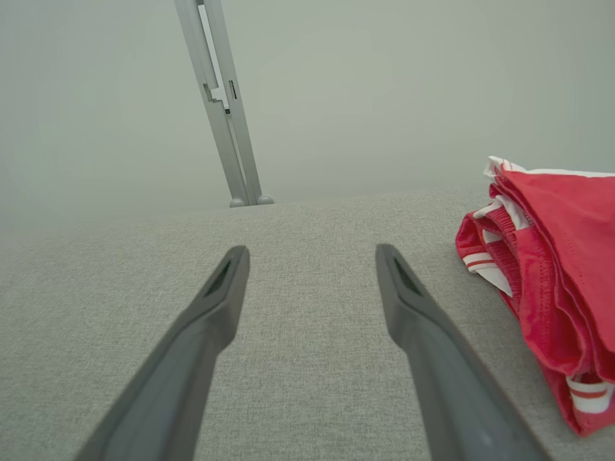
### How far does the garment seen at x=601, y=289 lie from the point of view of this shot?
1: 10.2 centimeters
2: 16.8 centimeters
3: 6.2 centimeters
2

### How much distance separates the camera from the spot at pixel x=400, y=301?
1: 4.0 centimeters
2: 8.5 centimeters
2

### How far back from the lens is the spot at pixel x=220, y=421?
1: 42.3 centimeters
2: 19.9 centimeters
2

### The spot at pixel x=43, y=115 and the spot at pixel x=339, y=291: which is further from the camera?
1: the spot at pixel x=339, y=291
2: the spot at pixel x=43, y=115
2

